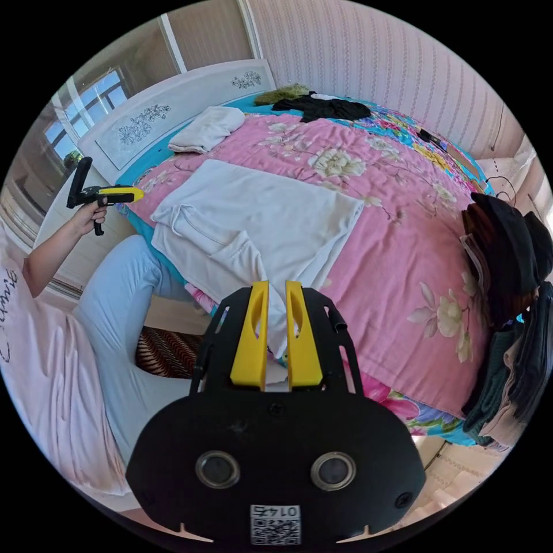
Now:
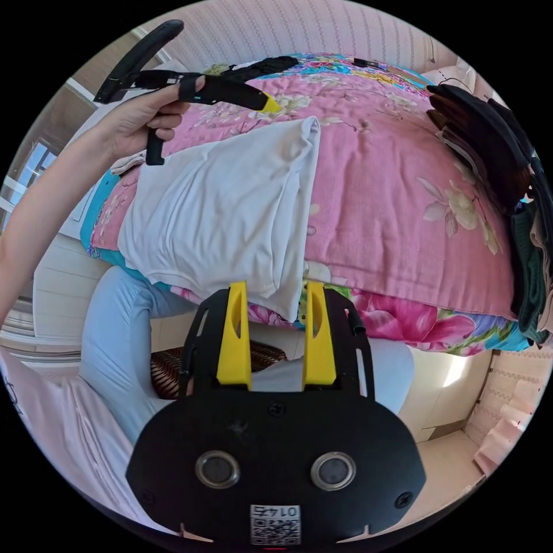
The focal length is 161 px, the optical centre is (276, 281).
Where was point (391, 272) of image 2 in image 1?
[363, 351]
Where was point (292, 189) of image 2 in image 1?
[321, 260]
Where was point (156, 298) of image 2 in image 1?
[163, 279]
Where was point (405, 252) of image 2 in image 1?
[379, 340]
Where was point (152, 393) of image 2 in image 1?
[133, 360]
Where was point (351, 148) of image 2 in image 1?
[378, 236]
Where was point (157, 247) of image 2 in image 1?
[189, 246]
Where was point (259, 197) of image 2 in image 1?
[290, 254]
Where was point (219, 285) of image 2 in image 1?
hidden
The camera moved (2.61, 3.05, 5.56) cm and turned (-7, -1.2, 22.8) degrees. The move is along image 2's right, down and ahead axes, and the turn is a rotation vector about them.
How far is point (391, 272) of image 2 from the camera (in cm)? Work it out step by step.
Same point in image 1: (363, 351)
Lens distortion: too large to triangulate
Estimated depth: about 16.0 cm
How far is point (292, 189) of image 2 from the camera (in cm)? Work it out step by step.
Same point in image 1: (321, 260)
Lens distortion: too large to triangulate
Estimated depth: about 18.6 cm
